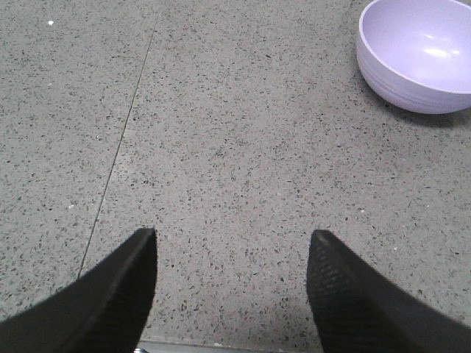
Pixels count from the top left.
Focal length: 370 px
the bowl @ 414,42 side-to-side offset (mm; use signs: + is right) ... 184
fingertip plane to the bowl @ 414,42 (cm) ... 28.7
